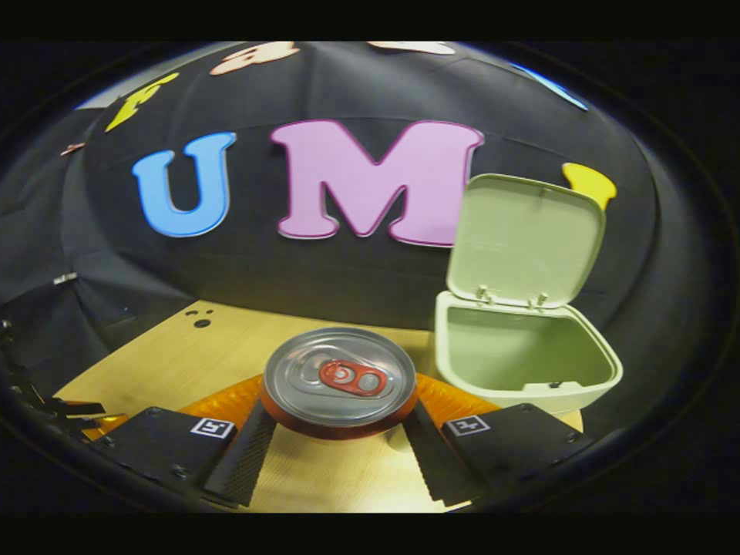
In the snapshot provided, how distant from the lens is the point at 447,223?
41.2 cm

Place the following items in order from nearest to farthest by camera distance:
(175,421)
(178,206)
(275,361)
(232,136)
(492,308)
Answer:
(175,421), (275,361), (492,308), (232,136), (178,206)

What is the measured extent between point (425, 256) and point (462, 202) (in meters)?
0.24

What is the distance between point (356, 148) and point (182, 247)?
0.57 meters

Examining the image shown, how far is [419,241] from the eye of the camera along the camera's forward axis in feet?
1.46

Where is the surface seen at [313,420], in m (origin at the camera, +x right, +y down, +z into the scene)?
(-0.021, 0.066, 0.076)

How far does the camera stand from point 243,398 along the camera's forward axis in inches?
3.50

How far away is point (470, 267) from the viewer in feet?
0.84

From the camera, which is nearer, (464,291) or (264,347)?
(464,291)

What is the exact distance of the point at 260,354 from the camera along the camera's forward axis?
508mm

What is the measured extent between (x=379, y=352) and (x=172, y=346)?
0.66 metres

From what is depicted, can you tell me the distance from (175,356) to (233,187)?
512mm

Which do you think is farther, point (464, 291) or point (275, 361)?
point (464, 291)

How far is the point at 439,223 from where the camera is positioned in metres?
0.41

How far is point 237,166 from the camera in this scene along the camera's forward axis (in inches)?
15.16

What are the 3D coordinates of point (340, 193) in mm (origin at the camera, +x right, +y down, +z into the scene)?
(-50, -180, 407)

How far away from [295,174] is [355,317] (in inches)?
16.35

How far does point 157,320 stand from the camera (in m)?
0.51

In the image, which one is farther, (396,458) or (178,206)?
(178,206)

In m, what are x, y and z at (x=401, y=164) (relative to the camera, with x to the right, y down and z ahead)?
(0.063, -0.227, 0.362)

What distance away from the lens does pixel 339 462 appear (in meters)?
0.25

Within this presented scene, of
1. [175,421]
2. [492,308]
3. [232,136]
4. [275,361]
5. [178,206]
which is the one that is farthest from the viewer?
[178,206]

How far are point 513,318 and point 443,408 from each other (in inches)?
9.63
